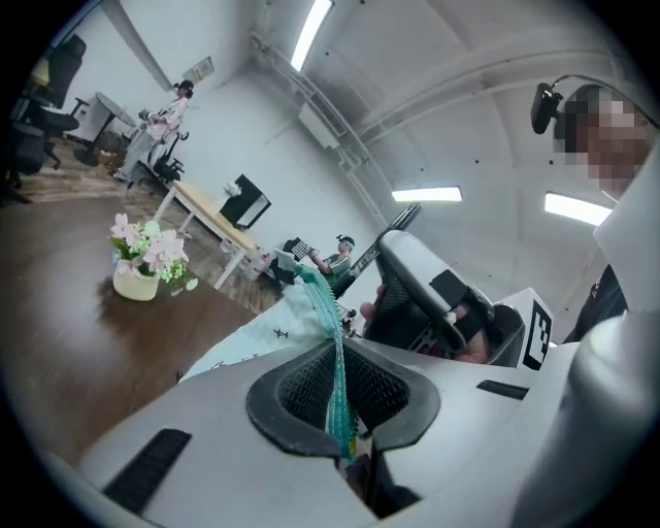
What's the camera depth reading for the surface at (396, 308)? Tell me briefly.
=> Its depth is about 0.4 ft.
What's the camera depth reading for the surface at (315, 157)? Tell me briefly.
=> Its depth is about 9.7 ft.
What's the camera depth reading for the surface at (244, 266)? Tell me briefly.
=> Its depth is about 8.7 ft.
